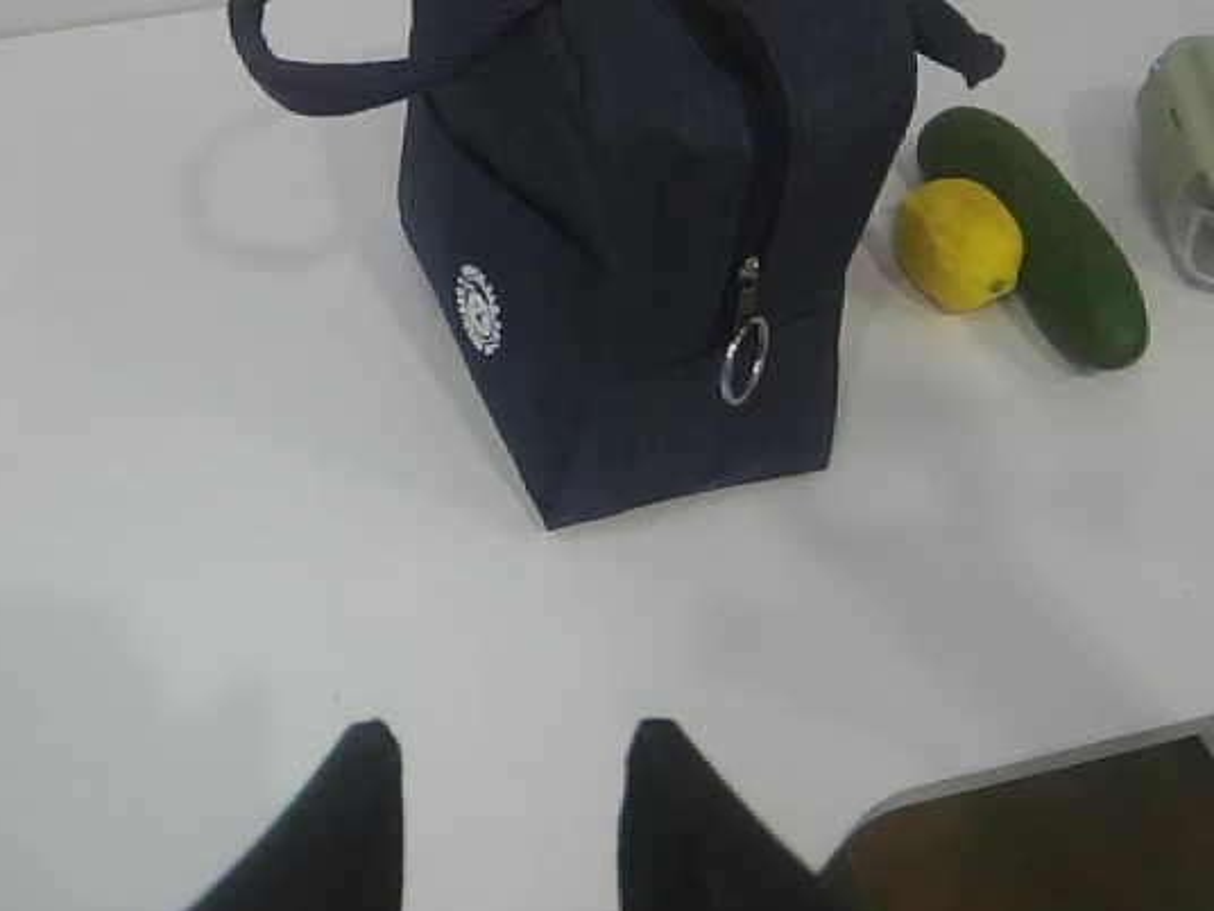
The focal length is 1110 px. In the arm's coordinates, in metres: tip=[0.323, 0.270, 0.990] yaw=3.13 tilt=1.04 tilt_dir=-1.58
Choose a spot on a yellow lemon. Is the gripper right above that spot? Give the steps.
Yellow lemon: at (959, 243)
Spot straight below the gripper: below the image
Offset right in the image ≈ 0.189 m
Offset up in the image ≈ 0.335 m
Image right, in the arm's axes = (cos(yaw), sin(yaw)) = (cos(3.13), sin(3.13)) = (-1.000, 0.012)
Image up, in the arm's axes = (-sin(yaw), cos(yaw)) = (-0.012, -1.000)
Move = offset right × image right + offset up × image up = 0.189 × (-1.000, 0.012) + 0.335 × (-0.012, -1.000) = (-0.193, -0.333) m
Target = tip + move = (0.323, 0.270) + (-0.193, -0.333) = (0.130, -0.063) m
Length of the move = √((-0.193)² + (-0.333)²) = 0.385 m
Lined up (within 0.02 m)? 0.385 ≥ 0.02, so no
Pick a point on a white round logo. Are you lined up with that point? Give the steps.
White round logo: at (476, 295)
Spot straight below the gripper: below the image
Offset right in the image ≈ -0.012 m
Offset up in the image ≈ 0.266 m
Image right, in the arm's axes = (cos(yaw), sin(yaw)) = (cos(3.13), sin(3.13)) = (-1.000, 0.012)
Image up, in the arm's axes = (-sin(yaw), cos(yaw)) = (-0.012, -1.000)
Move = offset right × image right + offset up × image up = -0.012 × (-1.000, 0.012) + 0.266 × (-0.012, -1.000) = (0.009, -0.266) m
Target = tip + move = (0.323, 0.270) + (0.009, -0.266) = (0.332, 0.004) m
Length of the move = √(0.009² + (-0.266)²) = 0.266 m
Lined up (within 0.02 m)? 0.266 ≥ 0.02, so no
